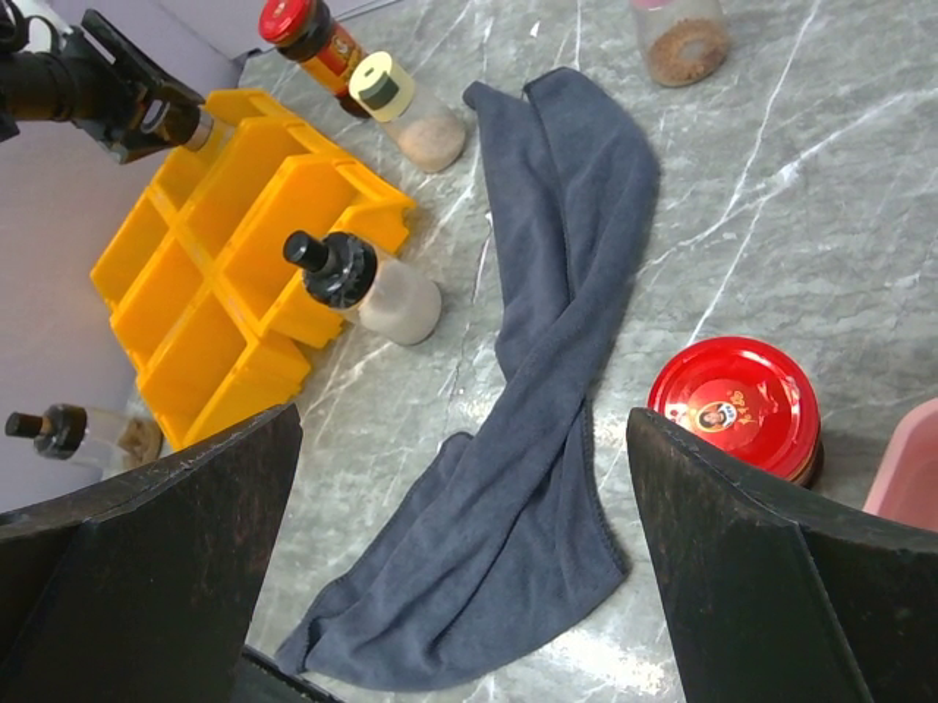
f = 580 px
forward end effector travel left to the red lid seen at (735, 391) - 5.6 centimeters
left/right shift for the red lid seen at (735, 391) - right 10.9 centimeters
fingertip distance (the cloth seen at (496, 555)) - 28.4 centimeters
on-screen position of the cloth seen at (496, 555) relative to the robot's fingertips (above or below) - below
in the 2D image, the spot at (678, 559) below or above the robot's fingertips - below
